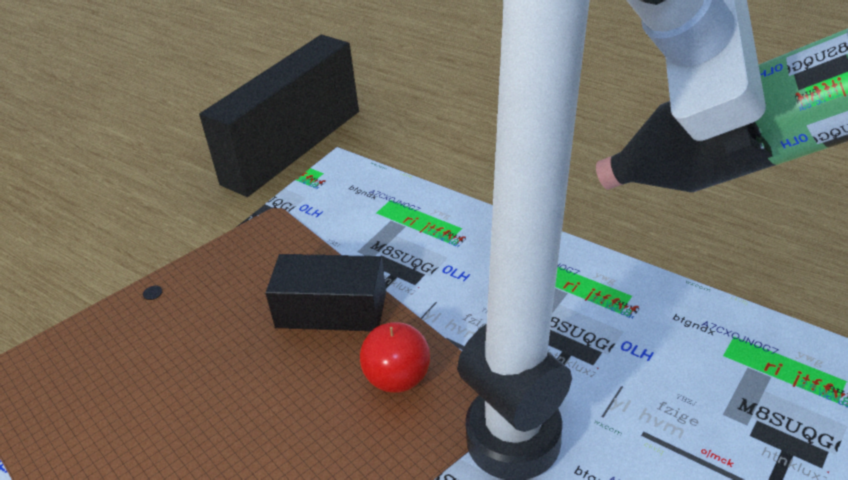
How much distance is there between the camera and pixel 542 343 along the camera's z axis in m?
0.645

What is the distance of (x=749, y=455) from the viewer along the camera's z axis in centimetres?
73.2

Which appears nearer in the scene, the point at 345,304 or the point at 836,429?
the point at 836,429

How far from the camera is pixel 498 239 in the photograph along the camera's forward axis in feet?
1.924

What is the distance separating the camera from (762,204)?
2.255 metres

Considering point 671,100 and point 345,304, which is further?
point 345,304

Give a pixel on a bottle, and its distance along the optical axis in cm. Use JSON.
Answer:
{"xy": [785, 125], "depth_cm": 68.4}

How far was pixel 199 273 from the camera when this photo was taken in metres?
0.957

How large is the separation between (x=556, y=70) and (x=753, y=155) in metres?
0.280

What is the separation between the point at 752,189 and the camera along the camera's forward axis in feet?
7.564

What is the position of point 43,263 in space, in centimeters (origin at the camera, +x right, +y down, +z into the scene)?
(-104.0, 6.4, 227.2)

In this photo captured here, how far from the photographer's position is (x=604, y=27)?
120.66 inches

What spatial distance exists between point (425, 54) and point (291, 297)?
7.478ft

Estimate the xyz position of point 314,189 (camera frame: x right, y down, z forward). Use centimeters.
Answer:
(-14.1, -6.5, 106.6)

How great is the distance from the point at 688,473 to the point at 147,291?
0.601 m

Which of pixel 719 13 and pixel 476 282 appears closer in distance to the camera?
pixel 719 13

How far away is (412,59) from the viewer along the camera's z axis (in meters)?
2.982

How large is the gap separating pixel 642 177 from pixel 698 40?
0.605ft
